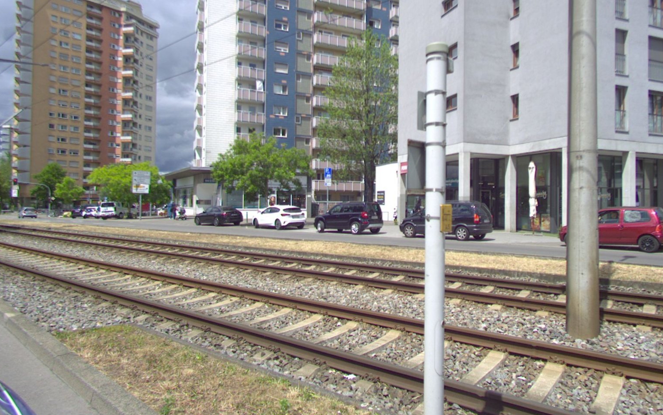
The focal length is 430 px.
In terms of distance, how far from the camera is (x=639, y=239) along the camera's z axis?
13.3 m

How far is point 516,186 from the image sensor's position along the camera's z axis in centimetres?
2351

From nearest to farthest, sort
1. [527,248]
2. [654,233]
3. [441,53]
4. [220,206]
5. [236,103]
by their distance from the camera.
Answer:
[441,53], [654,233], [527,248], [220,206], [236,103]

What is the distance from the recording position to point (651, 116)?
71.0 feet

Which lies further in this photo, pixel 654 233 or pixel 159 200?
pixel 159 200

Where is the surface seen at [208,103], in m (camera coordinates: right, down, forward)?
(-15.40, -12.67, 54.78)

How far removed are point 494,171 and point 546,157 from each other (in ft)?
14.7

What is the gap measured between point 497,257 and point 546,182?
1512 centimetres

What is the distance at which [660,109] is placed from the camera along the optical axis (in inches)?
865

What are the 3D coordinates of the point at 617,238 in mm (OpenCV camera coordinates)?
(9416, 986, 13804)

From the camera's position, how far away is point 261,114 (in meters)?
57.3

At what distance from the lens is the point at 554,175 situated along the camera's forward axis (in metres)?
22.5

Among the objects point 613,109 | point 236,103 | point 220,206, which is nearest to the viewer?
point 613,109

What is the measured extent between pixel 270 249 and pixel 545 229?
16.2 m

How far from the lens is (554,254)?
1295 cm

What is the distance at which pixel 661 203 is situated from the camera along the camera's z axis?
25103mm

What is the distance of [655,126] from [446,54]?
84.2 feet

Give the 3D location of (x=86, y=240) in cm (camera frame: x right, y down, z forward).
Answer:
(-1156, 147, 2126)

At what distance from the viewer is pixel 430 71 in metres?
2.26

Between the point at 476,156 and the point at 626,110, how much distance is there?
25.2 feet

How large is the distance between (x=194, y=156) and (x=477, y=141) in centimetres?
4588

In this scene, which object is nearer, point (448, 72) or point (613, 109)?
point (448, 72)

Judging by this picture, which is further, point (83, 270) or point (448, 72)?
point (83, 270)
